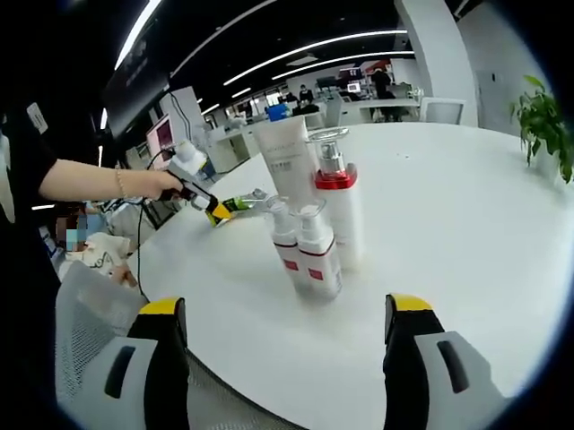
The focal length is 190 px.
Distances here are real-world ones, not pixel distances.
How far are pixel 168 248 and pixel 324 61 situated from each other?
5.964 metres

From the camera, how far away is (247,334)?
7.60 inches

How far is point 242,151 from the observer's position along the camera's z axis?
150.87 inches

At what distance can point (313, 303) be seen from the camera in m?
0.207

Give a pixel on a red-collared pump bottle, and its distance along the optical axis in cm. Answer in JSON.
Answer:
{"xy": [338, 214], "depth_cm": 18.1}

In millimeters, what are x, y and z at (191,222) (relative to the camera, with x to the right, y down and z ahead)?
(-272, 20, 512)

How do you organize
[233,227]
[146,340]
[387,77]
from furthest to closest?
[387,77], [233,227], [146,340]

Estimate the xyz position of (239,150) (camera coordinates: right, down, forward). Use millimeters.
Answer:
(-949, -1388, 3827)

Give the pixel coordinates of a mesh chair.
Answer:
(90, 331)

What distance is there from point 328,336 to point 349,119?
2338 millimetres

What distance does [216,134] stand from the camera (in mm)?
3441

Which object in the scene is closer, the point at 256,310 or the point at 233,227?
the point at 256,310

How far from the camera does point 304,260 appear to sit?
0.176 meters

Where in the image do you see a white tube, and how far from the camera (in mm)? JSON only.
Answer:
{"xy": [285, 159], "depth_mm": 188}

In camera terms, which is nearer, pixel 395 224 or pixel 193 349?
pixel 193 349

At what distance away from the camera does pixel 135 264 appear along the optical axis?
416 millimetres

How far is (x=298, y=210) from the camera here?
15.7 cm

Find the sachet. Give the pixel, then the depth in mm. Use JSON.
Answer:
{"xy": [240, 203], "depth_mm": 433}

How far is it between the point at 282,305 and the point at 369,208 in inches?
8.82

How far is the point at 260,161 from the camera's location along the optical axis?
0.822m

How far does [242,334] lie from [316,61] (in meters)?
6.040
